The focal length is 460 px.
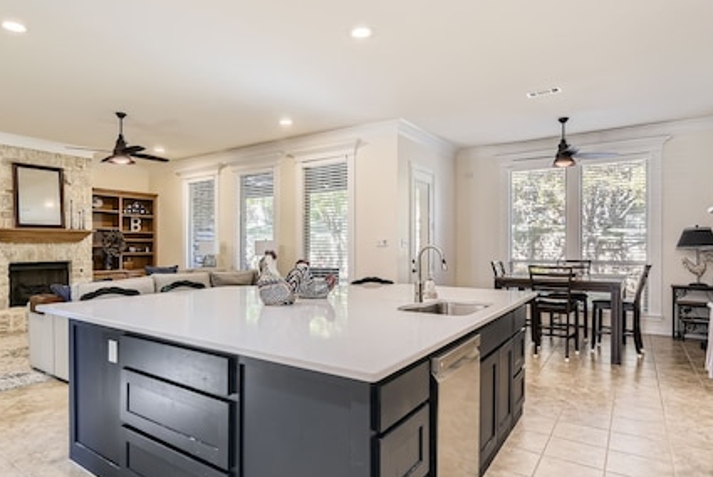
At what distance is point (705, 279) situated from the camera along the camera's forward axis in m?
6.38

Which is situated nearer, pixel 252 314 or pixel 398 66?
pixel 252 314

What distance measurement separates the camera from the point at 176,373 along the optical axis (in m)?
1.94

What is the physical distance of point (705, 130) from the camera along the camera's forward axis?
6.30 m

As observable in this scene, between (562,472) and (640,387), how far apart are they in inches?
80.4

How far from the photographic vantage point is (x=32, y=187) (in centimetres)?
695

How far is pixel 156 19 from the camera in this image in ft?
10.7

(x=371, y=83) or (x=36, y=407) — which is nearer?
(x=36, y=407)

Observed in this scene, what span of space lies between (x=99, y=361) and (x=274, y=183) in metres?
5.28

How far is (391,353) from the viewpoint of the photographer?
157 centimetres

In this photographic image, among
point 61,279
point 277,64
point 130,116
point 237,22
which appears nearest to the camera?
point 237,22

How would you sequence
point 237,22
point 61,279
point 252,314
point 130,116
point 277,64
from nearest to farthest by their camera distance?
point 252,314 < point 237,22 < point 277,64 < point 130,116 < point 61,279

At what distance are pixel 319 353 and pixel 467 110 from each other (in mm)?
4848

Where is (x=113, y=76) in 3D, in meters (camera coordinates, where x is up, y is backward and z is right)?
(1.56, -4.35, -2.37)

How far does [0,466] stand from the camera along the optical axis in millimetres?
2499

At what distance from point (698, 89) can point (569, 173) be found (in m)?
2.06

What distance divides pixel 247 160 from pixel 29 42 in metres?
4.29

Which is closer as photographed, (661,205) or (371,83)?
(371,83)

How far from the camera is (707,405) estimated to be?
12.3 ft

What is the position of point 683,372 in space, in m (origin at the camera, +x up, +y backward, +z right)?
(-1.30, -4.71, 3.15)

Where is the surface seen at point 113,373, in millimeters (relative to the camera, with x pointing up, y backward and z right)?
(-695, -2279, -1258)

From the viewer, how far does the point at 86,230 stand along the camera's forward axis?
24.6 feet

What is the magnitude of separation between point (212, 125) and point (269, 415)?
5447 mm
